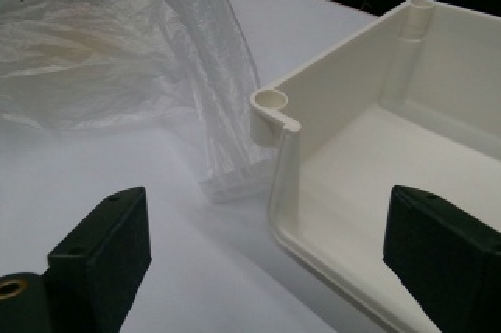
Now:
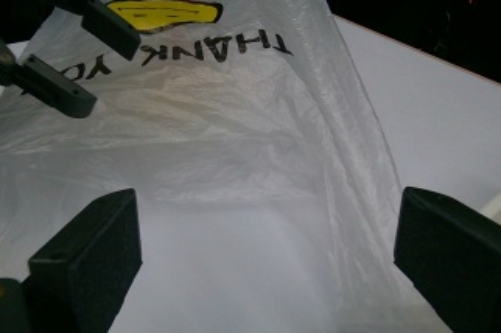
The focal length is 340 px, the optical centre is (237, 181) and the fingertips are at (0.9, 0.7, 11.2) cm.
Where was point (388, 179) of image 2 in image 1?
[249, 83]
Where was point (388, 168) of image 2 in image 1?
[250, 75]
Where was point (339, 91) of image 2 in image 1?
[213, 19]
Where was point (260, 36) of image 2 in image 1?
out of view
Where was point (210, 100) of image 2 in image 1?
[89, 28]
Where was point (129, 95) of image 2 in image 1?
[10, 27]
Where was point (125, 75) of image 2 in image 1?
[5, 11]
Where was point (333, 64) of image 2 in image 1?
out of view
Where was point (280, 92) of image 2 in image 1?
[154, 21]
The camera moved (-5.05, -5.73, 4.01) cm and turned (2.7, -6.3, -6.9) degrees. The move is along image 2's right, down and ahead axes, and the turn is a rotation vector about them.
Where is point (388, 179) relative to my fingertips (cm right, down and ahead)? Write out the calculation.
Match in image 1: (249, 83)
Lens distortion: small
Without the rotation = (249, 83) rotated by (-2.7, 6.3, 6.9) degrees = (297, 103)
Shift in x = 297 - 388 = -91 px
Pixels from centre = 297 - 237 = 60 px
Depth = (focal length × move right - pixels from centre × move ahead) / shift = (340 × (-5.05) - 60 × 4.01) / (-91) = (-1717 - 240.6) / (-91) = -1957.6 / (-91) = 21.5 cm
Right of the camera = (x - centre x) × depth / focal length = (388 - 237) × 21.5 / 340 = 9.5 cm
Down from the camera = (y - centre y) × depth / focal length = (179 - 181) × 21.5 / 340 = -0.1 cm
Offset = (right, down, depth) - fingertips = (9.5, -0.1, 21.5) - (0.9, 0.7, 11.2) = (8.6, -0.8, 10.3) cm
Between the fingers? no
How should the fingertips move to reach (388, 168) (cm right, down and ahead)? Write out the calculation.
Match in image 1: (250, 75)
Lens distortion: small
Without the rotation = (250, 75) rotated by (-2.7, 6.3, 6.9) degrees = (299, 96)
Shift in x = 299 - 388 = -89 px
Pixels from centre = 299 - 237 = 62 px
Depth = (focal length × move right - pixels from centre × move ahead) / shift = (340 × (-5.05) - 62 × 4.01) / (-89) = (-1717 - 248.62) / (-89) = -1965.62 / (-89) = 22.1 cm
Right of the camera = (x - centre x) × depth / focal length = (388 - 237) × 22.1 / 340 = 9.8 cm
Down from the camera = (y - centre y) × depth / focal length = (168 - 181) × 22.1 / 340 = -0.8 cm
Offset = (right, down, depth) - fingertips = (9.8, -0.8, 22.1) - (0.9, 0.7, 11.2) = (8.9, -1.5, 10.9) cm
Between the fingers? no
